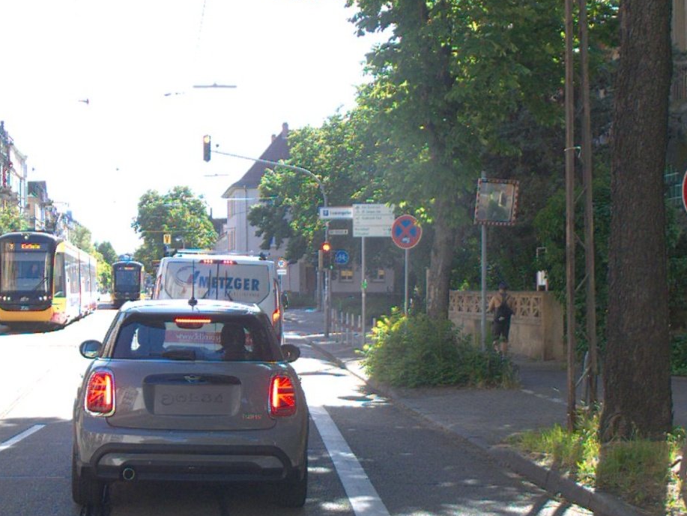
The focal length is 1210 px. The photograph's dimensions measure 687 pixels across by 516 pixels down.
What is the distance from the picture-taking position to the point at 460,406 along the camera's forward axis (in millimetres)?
17505

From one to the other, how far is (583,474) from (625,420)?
1.27m

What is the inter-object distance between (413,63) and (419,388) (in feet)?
16.9

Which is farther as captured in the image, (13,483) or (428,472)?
(428,472)

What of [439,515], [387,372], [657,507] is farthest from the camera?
[387,372]

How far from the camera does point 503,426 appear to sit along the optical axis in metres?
14.5

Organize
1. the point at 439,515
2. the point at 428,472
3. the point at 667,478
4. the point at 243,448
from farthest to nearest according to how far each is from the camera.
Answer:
the point at 428,472, the point at 667,478, the point at 439,515, the point at 243,448

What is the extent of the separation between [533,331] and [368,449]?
1540cm

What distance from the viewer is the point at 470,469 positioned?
11.3 meters

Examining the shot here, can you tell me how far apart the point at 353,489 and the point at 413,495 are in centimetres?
47

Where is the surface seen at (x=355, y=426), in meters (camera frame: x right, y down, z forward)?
(0.14, 1.92, 14.49)

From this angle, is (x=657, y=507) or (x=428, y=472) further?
(x=428, y=472)

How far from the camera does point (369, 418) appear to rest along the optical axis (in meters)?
15.6

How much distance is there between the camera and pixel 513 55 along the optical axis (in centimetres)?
2181

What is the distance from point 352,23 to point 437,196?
11.9 ft

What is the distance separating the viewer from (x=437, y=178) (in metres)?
20.8

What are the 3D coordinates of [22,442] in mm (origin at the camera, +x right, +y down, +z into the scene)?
(-3224, 1765, 11880)

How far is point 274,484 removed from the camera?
30.2 ft

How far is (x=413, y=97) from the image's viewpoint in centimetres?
2039

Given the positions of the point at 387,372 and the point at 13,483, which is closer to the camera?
the point at 13,483

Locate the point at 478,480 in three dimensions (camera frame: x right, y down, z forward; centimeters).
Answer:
(117, 184, 1065)

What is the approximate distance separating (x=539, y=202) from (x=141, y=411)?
714 inches

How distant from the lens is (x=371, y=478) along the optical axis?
1031cm
